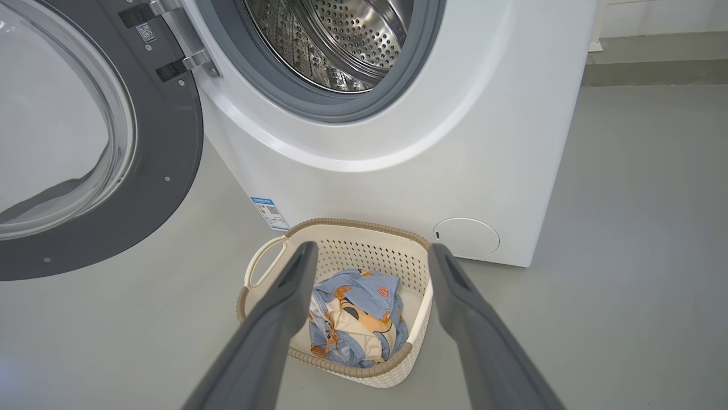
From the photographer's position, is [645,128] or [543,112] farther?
[645,128]

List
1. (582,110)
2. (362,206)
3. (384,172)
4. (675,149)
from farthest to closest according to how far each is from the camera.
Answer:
(582,110)
(675,149)
(362,206)
(384,172)

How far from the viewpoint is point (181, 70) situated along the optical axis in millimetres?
389

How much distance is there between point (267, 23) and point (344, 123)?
208mm

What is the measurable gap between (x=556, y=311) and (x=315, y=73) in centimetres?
55.0

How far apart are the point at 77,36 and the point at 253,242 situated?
1.630ft

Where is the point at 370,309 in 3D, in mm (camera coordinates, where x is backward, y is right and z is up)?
(-406, 13, -155)

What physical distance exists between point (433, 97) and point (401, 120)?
0.054 meters

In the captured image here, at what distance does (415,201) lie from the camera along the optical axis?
442mm

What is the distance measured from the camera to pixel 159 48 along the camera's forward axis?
0.364 metres

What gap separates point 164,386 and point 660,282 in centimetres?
83.8

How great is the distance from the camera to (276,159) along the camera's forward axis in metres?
0.493

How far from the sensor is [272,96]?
42.1cm

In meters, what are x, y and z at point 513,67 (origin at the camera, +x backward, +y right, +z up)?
(-0.259, 0.143, 0.127)

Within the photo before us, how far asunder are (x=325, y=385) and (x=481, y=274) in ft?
1.028

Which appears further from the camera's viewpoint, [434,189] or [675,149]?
[675,149]

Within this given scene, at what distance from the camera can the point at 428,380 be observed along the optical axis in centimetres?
39.5

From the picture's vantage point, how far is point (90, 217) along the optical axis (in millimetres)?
390

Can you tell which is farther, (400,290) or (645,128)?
(645,128)

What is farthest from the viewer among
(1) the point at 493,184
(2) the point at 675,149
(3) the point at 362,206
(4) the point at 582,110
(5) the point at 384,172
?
(4) the point at 582,110

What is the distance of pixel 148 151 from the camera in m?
0.399

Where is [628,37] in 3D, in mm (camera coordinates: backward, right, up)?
(-825, 832, 514)

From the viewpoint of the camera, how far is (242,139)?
0.489m
